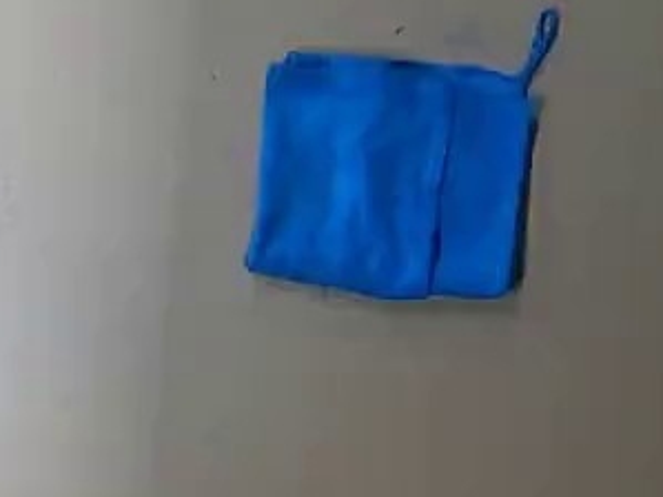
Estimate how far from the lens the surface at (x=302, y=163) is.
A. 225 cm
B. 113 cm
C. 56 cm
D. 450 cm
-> C.
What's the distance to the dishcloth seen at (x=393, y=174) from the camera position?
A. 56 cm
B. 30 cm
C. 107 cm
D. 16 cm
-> A.
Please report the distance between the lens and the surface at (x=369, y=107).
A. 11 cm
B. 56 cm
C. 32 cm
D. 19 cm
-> B.
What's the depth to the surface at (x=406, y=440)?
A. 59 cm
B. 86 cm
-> A.
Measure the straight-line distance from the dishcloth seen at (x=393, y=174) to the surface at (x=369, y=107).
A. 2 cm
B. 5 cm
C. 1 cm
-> B.
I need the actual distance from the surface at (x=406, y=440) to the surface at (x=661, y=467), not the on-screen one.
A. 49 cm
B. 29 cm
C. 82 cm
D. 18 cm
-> D.
